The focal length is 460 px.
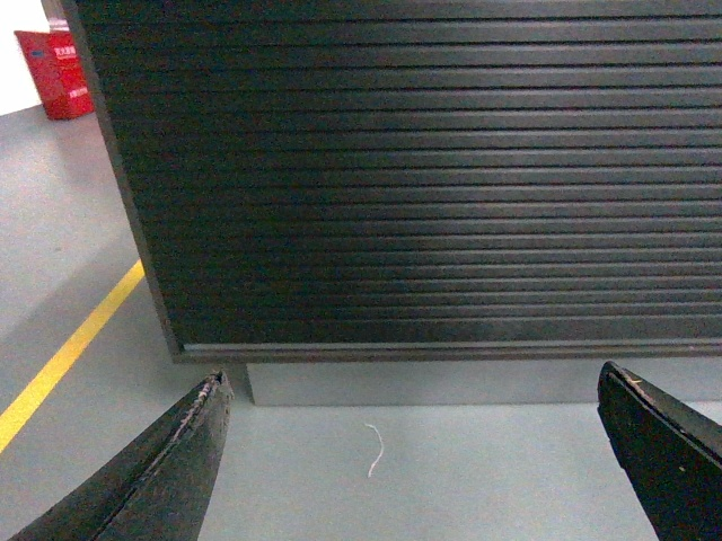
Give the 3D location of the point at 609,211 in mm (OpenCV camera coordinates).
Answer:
(301, -88, 571)

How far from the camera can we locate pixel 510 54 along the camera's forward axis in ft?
1.63

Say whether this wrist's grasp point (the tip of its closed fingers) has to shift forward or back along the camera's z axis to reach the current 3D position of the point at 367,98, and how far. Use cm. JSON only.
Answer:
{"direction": "forward", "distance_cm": 40.3}

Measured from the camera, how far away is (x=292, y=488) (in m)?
0.69

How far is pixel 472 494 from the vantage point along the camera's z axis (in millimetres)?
674

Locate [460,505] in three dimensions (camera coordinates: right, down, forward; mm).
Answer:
(131, 331, 661)

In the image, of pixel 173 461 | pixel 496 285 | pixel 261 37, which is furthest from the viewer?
pixel 496 285

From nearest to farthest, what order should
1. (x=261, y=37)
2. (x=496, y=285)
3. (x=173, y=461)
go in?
(x=173, y=461), (x=261, y=37), (x=496, y=285)

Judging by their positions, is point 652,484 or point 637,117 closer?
point 652,484

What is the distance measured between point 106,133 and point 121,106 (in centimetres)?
4.7

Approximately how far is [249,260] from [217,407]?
0.54 m

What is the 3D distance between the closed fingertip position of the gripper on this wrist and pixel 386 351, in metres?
0.61

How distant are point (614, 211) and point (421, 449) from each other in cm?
45.7

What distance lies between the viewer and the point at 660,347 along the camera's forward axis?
0.67m

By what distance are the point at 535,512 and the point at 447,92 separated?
0.58 metres

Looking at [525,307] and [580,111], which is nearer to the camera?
[580,111]

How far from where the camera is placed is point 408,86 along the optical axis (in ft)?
1.65

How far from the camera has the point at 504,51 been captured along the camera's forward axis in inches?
19.44

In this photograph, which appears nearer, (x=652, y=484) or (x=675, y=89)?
(x=652, y=484)

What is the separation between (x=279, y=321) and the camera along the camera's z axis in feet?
2.19

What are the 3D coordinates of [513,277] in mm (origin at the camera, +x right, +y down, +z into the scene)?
(196, -4, 628)

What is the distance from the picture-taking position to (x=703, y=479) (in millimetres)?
71

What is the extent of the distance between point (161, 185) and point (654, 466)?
0.59 metres

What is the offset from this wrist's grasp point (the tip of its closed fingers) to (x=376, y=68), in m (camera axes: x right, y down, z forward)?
(-0.004, -0.256, 0.395)

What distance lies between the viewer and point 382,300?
2.127ft

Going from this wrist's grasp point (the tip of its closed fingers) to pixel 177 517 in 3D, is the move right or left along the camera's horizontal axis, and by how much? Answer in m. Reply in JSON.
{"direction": "left", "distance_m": 0.043}

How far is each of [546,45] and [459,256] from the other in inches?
10.33
